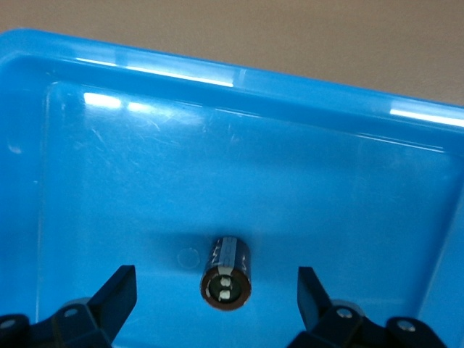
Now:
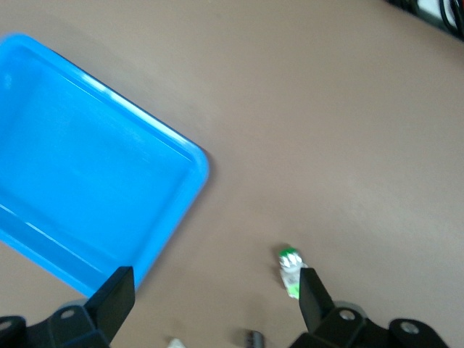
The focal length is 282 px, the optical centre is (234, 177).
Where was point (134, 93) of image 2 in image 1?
[293, 63]
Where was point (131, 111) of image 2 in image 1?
[328, 101]
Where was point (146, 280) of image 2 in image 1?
out of view
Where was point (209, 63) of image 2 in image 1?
out of view
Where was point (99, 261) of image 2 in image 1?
out of view
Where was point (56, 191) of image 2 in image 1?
[208, 310]
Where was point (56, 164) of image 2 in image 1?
[187, 264]
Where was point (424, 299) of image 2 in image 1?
out of view
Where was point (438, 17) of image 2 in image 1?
out of view
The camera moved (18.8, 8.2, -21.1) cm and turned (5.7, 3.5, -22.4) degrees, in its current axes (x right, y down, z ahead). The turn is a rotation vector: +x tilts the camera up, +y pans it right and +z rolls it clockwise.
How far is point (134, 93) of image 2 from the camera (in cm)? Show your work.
Match in image 1: (293, 63)
Lens distortion: small
Without the rotation = (293, 63) rotated by (-5.7, -3.5, 22.4) degrees = (306, 121)
Shift in x = 306 - 134 = 172 px
Pixels from centre = 306 - 234 = 72 px
Depth = (focal length * move right - pixels from centre * move ahead) / shift = (282 * 18.8 - 72 * (-21.1)) / 172 = (5301.6 - (-1519.2)) / 172 = 6820.8 / 172 = 39.7 cm
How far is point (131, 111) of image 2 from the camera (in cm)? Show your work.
Match in image 1: (328, 101)
Lens distortion: small
Without the rotation = (328, 101) rotated by (-5.7, -3.5, 22.4) degrees = (324, 167)
Shift in x = 324 - 131 = 193 px
Pixels from centre = 324 - 234 = 90 px
Depth = (focal length * move right - pixels from centre * move ahead) / shift = (282 * 18.8 - 90 * (-21.1)) / 193 = (5301.6 - (-1899)) / 193 = 7200.6 / 193 = 37.3 cm
